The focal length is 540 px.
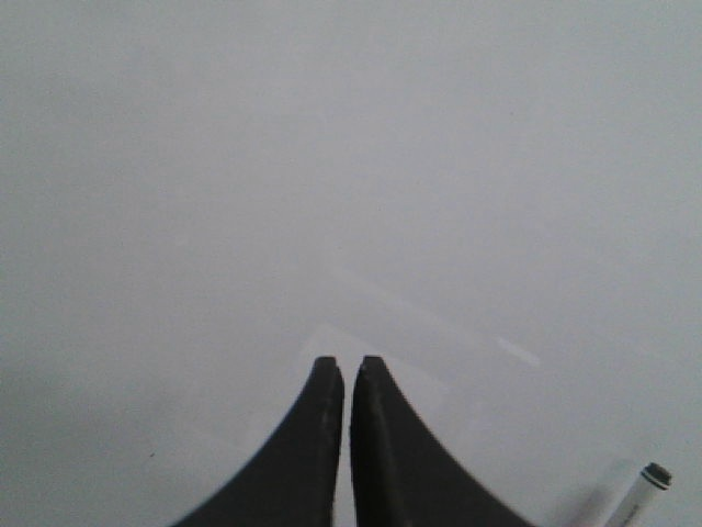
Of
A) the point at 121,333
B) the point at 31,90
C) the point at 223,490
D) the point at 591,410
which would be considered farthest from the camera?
the point at 591,410

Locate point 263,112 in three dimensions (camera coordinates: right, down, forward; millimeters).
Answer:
(-43, -64, 267)

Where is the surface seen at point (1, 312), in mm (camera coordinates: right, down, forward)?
(-170, 34, 266)

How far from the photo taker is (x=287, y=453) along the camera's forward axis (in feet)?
0.249

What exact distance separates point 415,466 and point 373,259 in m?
0.205

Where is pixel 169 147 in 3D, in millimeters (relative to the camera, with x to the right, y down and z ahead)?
(-87, -45, 259)

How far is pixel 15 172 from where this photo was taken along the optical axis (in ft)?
0.836

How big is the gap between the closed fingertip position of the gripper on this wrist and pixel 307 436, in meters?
0.037

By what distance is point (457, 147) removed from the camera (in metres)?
0.276

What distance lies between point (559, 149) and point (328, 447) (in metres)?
0.245

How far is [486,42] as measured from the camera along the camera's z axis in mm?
273

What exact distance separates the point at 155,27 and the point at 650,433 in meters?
0.341

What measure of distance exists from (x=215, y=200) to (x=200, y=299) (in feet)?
0.167

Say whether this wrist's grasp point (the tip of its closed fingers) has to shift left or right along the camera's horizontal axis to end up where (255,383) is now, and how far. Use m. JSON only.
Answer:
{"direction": "left", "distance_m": 0.050}

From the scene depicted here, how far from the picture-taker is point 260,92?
0.872ft

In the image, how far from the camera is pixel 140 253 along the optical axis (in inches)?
10.50

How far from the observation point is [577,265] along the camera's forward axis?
0.953 feet

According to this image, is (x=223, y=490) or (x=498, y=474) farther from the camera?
(x=498, y=474)

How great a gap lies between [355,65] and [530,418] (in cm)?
21.3

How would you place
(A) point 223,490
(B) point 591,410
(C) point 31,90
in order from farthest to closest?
1. (B) point 591,410
2. (C) point 31,90
3. (A) point 223,490

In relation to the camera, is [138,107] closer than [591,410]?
Yes

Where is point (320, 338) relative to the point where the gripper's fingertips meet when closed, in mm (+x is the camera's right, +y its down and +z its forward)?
(-16, 18, 168)

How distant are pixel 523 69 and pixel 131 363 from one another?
0.249m

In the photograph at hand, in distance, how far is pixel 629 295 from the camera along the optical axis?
29.7cm

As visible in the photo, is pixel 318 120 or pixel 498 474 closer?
pixel 318 120

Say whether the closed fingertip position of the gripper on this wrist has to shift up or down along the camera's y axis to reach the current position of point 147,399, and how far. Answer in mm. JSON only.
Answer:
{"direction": "down", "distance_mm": 48}

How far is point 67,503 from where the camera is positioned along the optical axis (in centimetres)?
29.1
